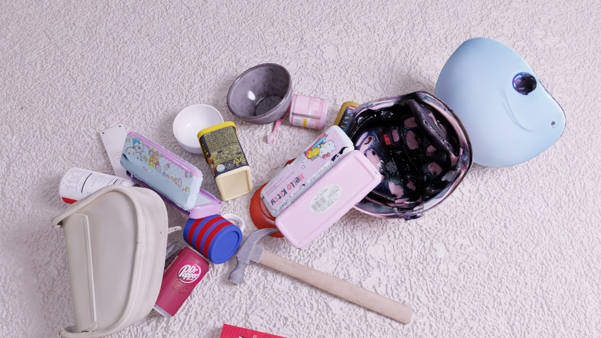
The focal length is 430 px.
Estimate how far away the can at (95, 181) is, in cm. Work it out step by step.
Opposite edges: (62, 199), (131, 180)
Physical size ~ 13.8 cm
Size in the image = sqrt((131 - 62)**2 + (199 - 180)**2) = 72 px
Depth = focal length * physical size / size in the image = 430 * 13.8 / 72 = 82.4 cm
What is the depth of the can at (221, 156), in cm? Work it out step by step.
Opposite edges: (214, 125), (239, 196)
Physical size ~ 14.5 cm
Size in the image = sqrt((239 - 214)**2 + (196 - 125)**2) = 75 px
Depth = focal length * physical size / size in the image = 430 * 14.5 / 75 = 83.1 cm
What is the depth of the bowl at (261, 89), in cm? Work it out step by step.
Opposite edges: (227, 95), (292, 94)
Physical size ~ 13.9 cm
Size in the image = sqrt((292 - 227)**2 + (95 - 94)**2) = 65 px
Depth = focal length * physical size / size in the image = 430 * 13.9 / 65 = 92.0 cm
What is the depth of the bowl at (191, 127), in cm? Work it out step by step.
Opposite edges: (210, 105), (181, 147)
Physical size ~ 10.5 cm
Size in the image = sqrt((210 - 181)**2 + (147 - 105)**2) = 51 px
Depth = focal length * physical size / size in the image = 430 * 10.5 / 51 = 88.5 cm
